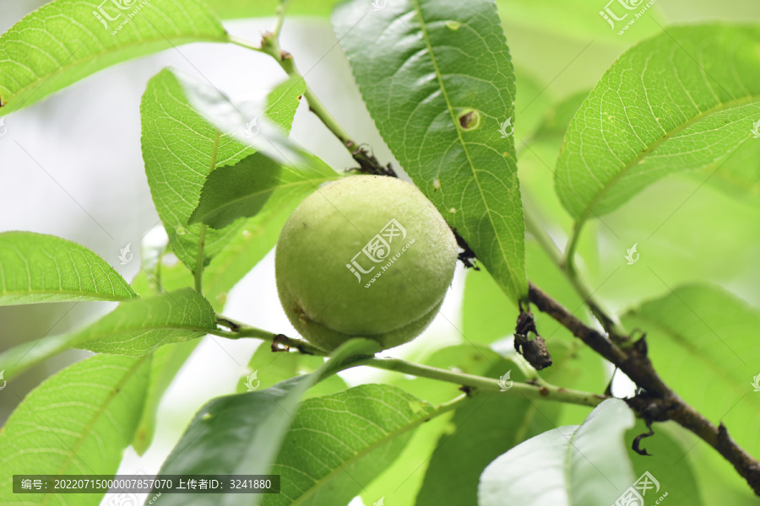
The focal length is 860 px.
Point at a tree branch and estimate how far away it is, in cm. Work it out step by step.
Pixel: (416, 368)
Endpoints: (214, 331), (599, 402)
Apparent span = sqrt((599 - 214)^2 + (402 - 331)^2) = 391 px
Actual span ≈ 10.3 cm
Depth = focal length * actual span / apparent span = 860 * 10.3 / 391 = 22.7 cm
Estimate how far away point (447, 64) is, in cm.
22.2
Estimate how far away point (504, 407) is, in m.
0.26
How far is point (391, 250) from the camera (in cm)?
20.2
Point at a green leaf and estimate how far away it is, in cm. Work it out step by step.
Pixel: (202, 150)
Endpoints: (171, 248), (222, 96)
Apparent span = sqrt((222 - 171)^2 + (248 - 96)^2) = 160 px
Actual span ≈ 4.0 cm
Depth = focal length * actual span / apparent span = 860 * 4.0 / 160 = 21.5 cm
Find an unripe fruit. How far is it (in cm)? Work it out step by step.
Pixel: (364, 263)
Endpoints: (281, 302), (445, 223)
Apparent span = sqrt((445 - 281)^2 + (302 - 223)^2) = 182 px
Actual span ≈ 4.3 cm
Depth = focal length * actual span / apparent span = 860 * 4.3 / 182 = 20.3 cm
